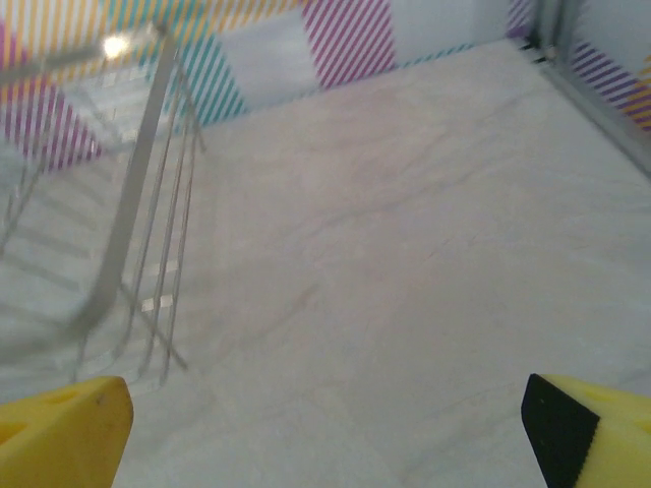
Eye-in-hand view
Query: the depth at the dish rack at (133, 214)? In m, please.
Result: 0.208 m
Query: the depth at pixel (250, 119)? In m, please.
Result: 0.427 m
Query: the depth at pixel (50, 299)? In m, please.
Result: 0.331 m
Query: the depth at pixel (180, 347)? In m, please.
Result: 0.275 m
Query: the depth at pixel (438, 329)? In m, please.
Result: 0.240 m
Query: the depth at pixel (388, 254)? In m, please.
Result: 0.282 m
